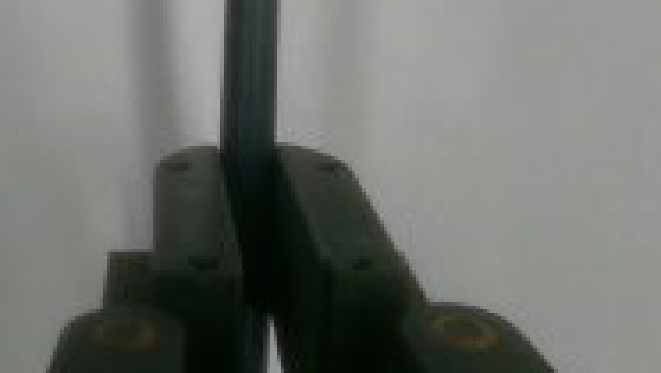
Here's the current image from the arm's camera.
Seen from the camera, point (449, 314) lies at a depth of 7.9 centimeters.
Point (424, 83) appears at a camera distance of 15.5 centimeters.
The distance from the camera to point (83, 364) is 6.6 centimeters.
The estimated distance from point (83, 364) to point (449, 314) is 3.5 centimeters.
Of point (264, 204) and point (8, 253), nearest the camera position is point (264, 204).
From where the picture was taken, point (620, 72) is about 16.5 centimeters away.
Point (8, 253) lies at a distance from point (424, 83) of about 8.6 centimeters.
